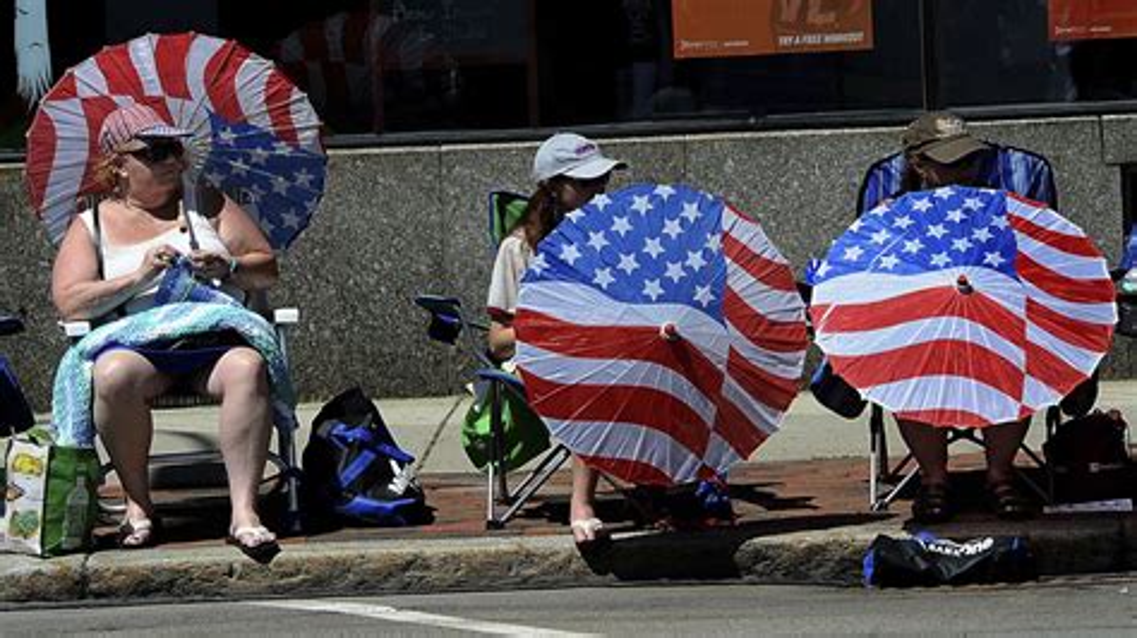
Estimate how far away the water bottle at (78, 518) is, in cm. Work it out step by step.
Endpoints: (85, 477), (73, 551)
Real span ~ 22.6 cm
Apparent span = sqrt((85 - 73)**2 + (551 - 477)**2) = 75 px
Focal length ~ 5310 px
Depth = focal length * real span / apparent span = 5310 * 22.6 / 75 = 1600.1 cm
